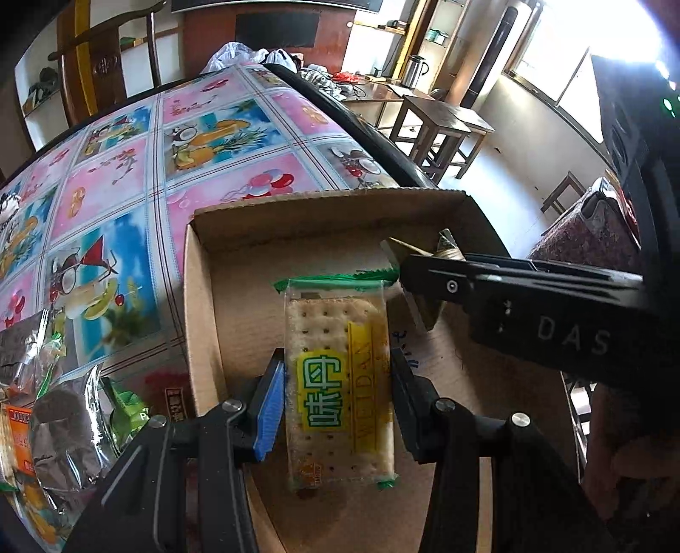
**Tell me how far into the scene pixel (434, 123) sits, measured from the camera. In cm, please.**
Estimated at 104.1 centimetres.

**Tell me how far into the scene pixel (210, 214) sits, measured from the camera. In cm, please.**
Estimated at 13.2 centimetres.

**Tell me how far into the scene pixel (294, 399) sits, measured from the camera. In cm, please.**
Estimated at 9.9 centimetres.

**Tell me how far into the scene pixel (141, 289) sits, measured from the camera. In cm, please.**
Estimated at 14.7 centimetres.

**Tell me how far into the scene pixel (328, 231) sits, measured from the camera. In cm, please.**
Estimated at 18.1 centimetres.

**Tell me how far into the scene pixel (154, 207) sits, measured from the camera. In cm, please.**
Estimated at 18.0 centimetres.

